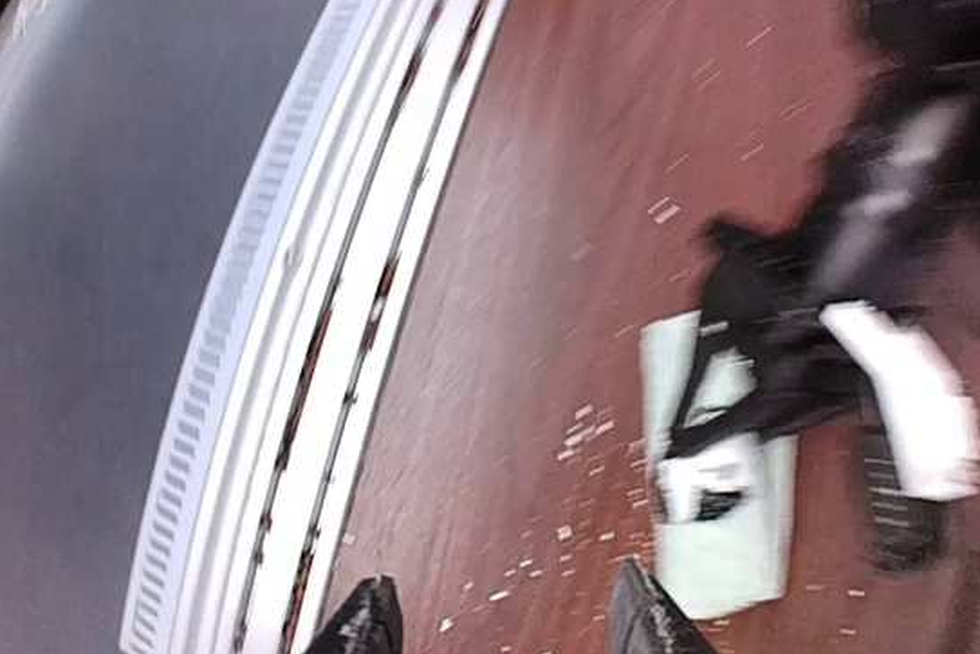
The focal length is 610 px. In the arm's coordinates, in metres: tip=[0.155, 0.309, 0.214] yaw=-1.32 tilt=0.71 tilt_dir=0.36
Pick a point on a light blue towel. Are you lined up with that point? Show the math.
Light blue towel: pixel (719, 566)
Spot straight below the gripper: (548, 507)
Offset right in the image ≈ 0.075 m
Offset up in the image ≈ -0.026 m
Image right, in the arm's axes = (cos(yaw), sin(yaw)) = (cos(-1.32), sin(-1.32)) = (0.248, -0.969)
Image up, in the arm's axes = (-sin(yaw), cos(yaw)) = (0.969, 0.248)
Move = offset right * image right + offset up * image up = 0.075 * (0.248, -0.969) + (-0.026) * (0.969, 0.248) = (-0.007, -0.079) m
Target = tip + move = (0.155, 0.309) + (-0.007, -0.079) = (0.148, 0.230) m
Length of the move = sqrt((-0.007)^2 + (-0.079)^2) = 0.079 m
Lined up (within 0.02 m)? 0.079 >= 0.02, so no
